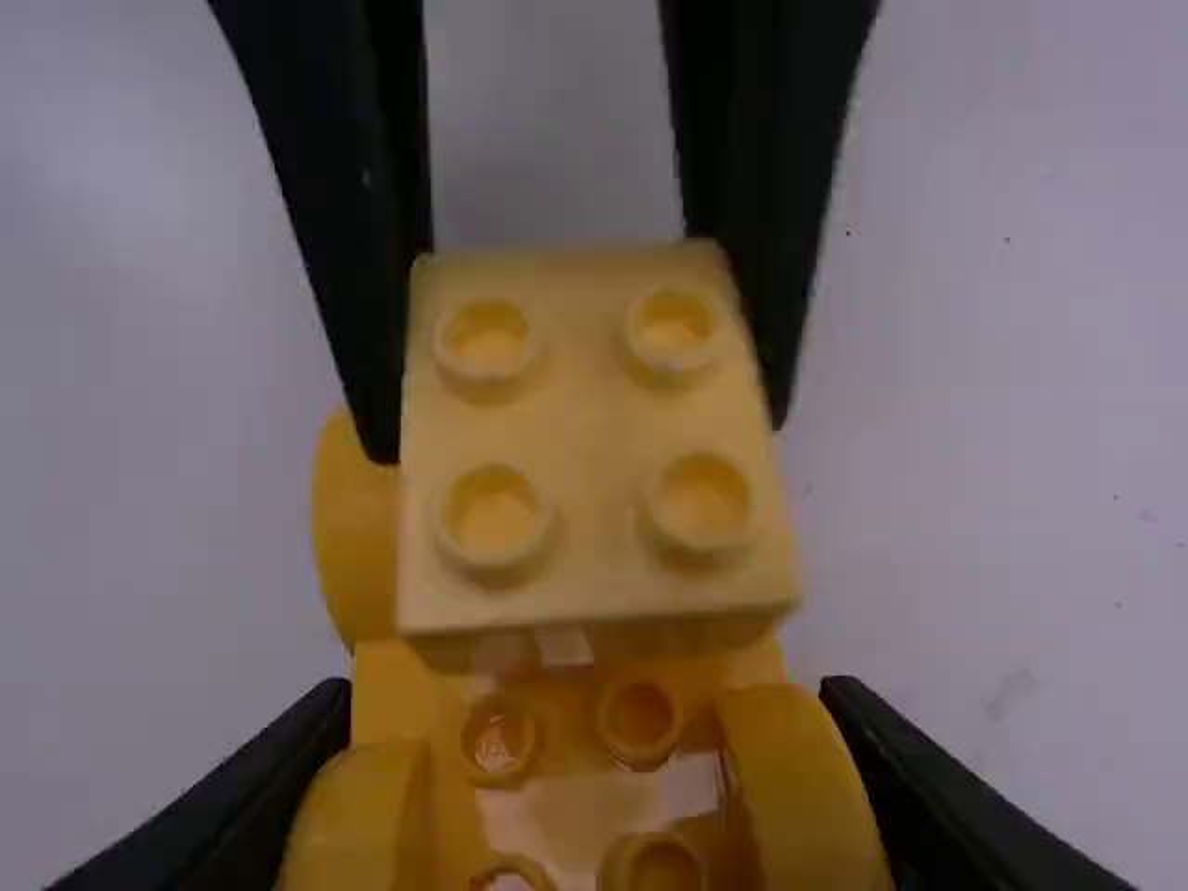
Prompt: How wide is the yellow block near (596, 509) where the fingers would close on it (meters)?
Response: About 0.031 m across.

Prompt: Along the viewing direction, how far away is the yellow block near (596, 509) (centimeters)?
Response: Close to 5.9 cm.

